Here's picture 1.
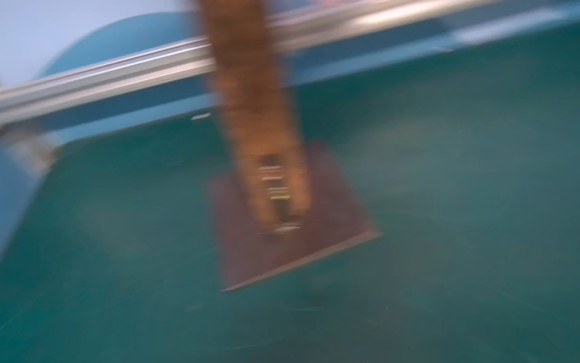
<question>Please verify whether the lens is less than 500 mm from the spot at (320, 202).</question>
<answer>Yes.</answer>
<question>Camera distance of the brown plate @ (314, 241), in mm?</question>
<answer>264 mm.</answer>
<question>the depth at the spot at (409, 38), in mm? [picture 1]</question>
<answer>423 mm.</answer>
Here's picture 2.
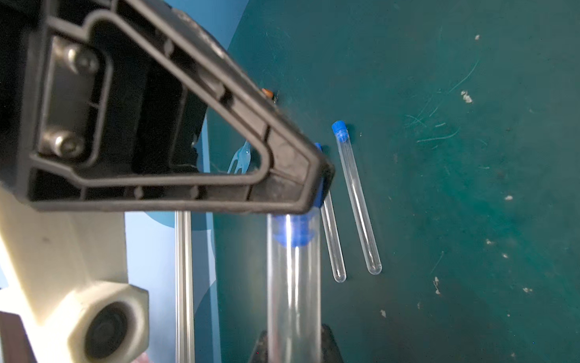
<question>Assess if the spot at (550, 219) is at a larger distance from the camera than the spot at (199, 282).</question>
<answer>No.</answer>
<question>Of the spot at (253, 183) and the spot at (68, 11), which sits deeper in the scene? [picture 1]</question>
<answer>The spot at (68, 11).</answer>
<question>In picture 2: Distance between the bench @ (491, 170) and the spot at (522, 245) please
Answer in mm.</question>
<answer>48 mm.</answer>
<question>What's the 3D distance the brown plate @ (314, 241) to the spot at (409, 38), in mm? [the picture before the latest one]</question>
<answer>301 mm.</answer>
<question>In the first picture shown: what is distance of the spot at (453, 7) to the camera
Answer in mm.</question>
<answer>358 mm.</answer>
